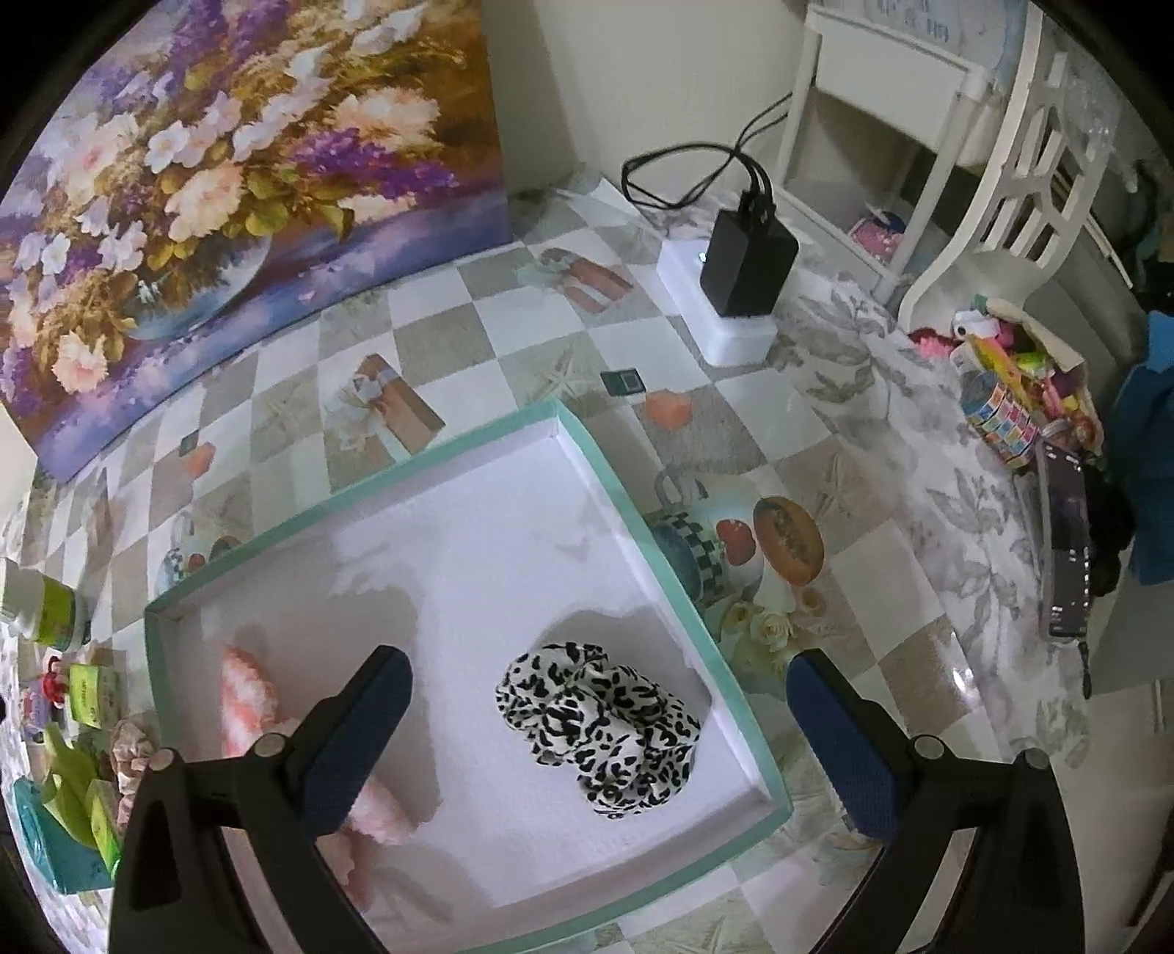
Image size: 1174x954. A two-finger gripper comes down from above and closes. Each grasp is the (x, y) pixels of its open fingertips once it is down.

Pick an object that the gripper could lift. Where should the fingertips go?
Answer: [[536, 788], [667, 660]]

